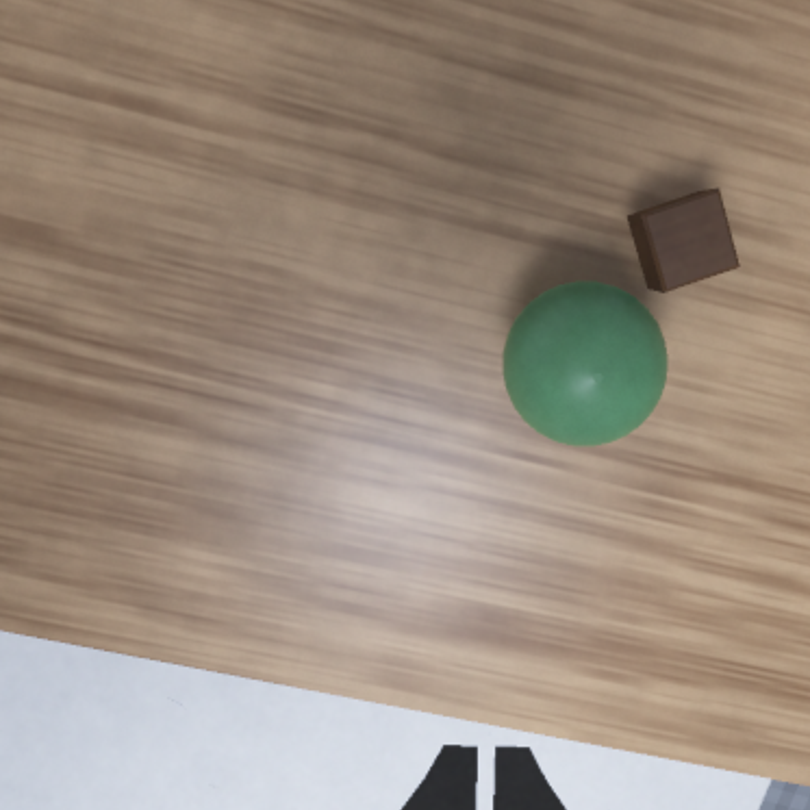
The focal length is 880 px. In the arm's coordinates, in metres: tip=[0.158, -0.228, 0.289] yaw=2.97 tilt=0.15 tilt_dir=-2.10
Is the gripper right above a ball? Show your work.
Ball: at (585, 363)
Where the gripper would land: (465, 465)
Offset right in the picture ≈ 0.037 m
Offset up in the picture ≈ 0.050 m
Picture right, in the arm's axes = (cos(yaw), sin(yaw)) = (cos(2.97), sin(2.97)) = (-0.985, 0.171)
Picture up, in the arm's axes = (-sin(yaw), cos(yaw)) = (-0.171, -0.985)
Move = offset right × picture right + offset up × picture up = 0.037 × (-0.985, 0.171) + 0.050 × (-0.171, -0.985) = (-0.045, -0.043) m
New position = tip + move = (0.158, -0.228) + (-0.045, -0.043) = (0.113, -0.271) m
Length of the move = √((-0.045)² + (-0.043)²) = 0.062 m
Lined up (within 0.02 m)? 0.062 ≥ 0.02, so no
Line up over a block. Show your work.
Block: at (682, 239)
Where the gripper would land: (465, 465)
Offset right in the picture ≈ 0.075 m
Offset up in the picture ≈ 0.090 m
Picture right, in the arm's axes = (cos(yaw), sin(yaw)) = (cos(2.97), sin(2.97)) = (-0.985, 0.171)
Picture up, in the arm's axes = (-sin(yaw), cos(yaw)) = (-0.171, -0.985)
Move = offset right × picture right + offset up × picture up = 0.075 × (-0.985, 0.171) + 0.090 × (-0.171, -0.985) = (-0.089, -0.076) m
New position = tip + move = (0.158, -0.228) + (-0.089, -0.076) = (0.069, -0.304) m
Length of the move = √((-0.089)² + (-0.076)²) = 0.117 m
Lined up to begin with (within 0.02 m)? 0.117 ≥ 0.02, so no
